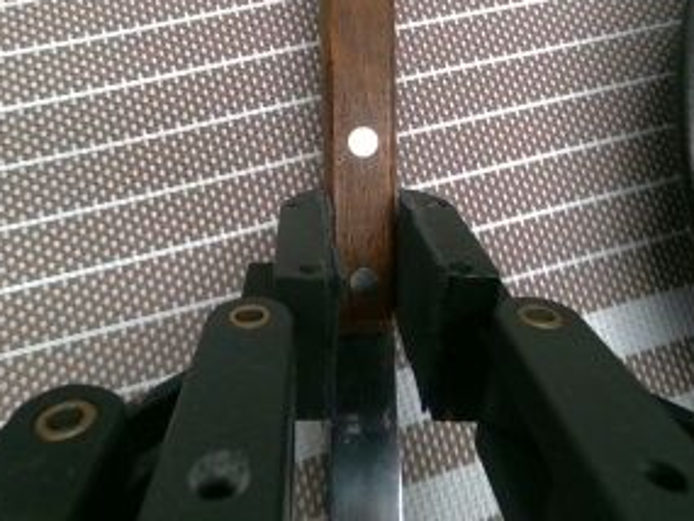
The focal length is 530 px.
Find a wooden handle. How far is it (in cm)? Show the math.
Pixel: (364, 118)
Endpoints: (324, 135), (392, 134)
Size in pixels = √((392 − 324)² + (135 − 134)²) = 68 px
True size ≈ 1.2 cm
Depth = focal length × true size / size in pixels = 530 × 1.2 / 68 = 9.4 cm
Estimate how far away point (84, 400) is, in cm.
6.0
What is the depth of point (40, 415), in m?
0.058
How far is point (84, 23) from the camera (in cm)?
12.0
